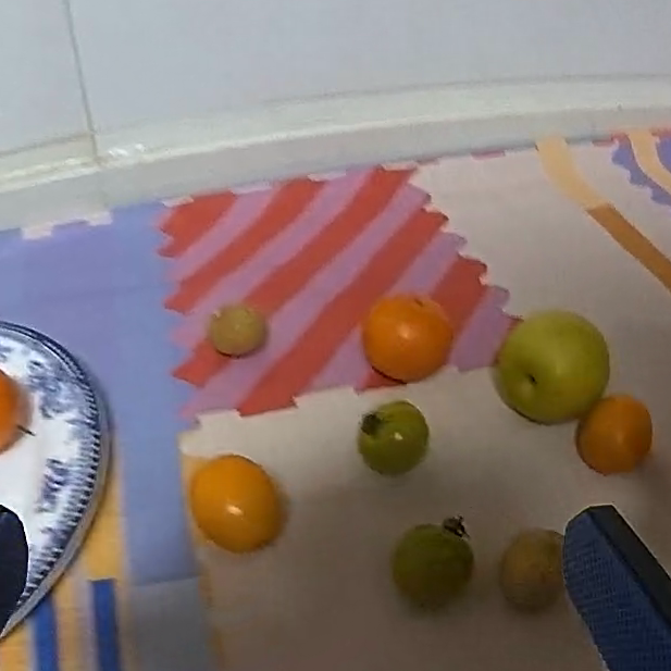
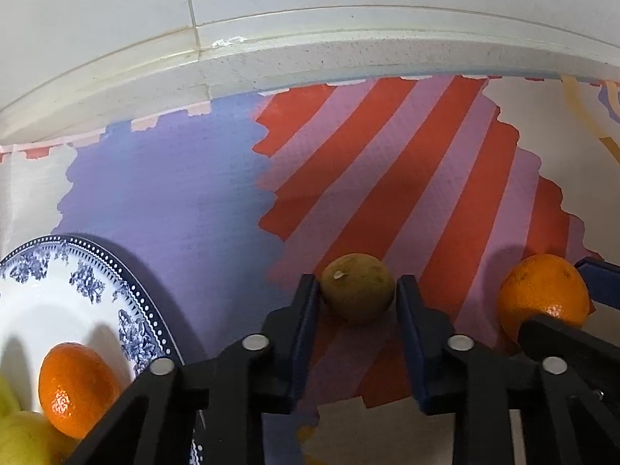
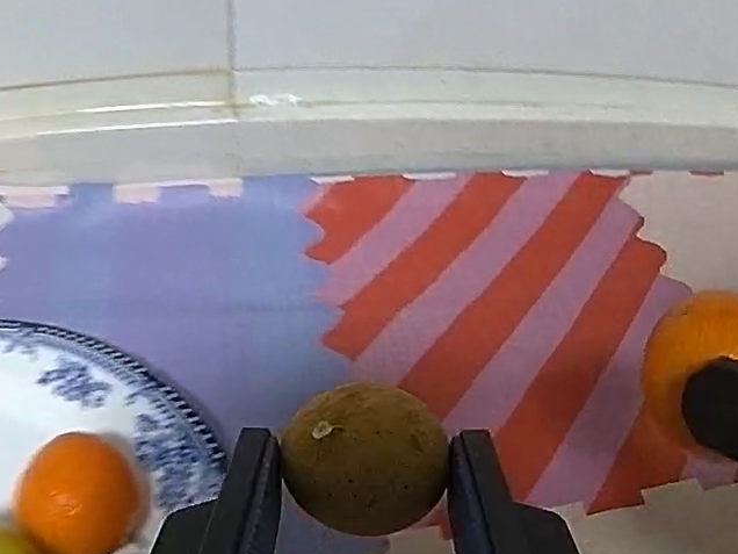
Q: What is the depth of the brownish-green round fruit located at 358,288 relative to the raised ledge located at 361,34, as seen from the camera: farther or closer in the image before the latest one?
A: Closer
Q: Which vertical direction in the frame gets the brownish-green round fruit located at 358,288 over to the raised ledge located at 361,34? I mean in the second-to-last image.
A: Up
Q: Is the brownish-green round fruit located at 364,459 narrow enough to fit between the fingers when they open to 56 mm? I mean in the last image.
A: Yes
